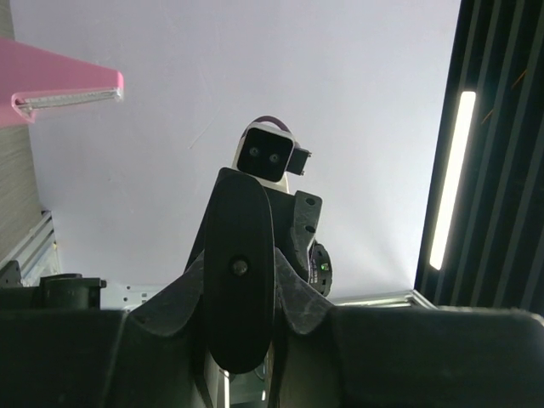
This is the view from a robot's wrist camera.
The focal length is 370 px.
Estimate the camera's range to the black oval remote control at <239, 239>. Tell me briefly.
Estimated at 79 mm.

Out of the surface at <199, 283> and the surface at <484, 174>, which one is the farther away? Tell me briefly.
That would be the surface at <484, 174>.

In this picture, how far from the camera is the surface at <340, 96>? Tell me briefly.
The surface at <340, 96> sits about 835 mm away.

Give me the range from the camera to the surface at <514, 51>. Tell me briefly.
Looks like 2121 mm.

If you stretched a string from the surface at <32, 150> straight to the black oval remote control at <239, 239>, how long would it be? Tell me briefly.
Best guess: 785 mm.

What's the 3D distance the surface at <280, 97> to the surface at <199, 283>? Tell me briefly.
Somewhere around 749 mm.

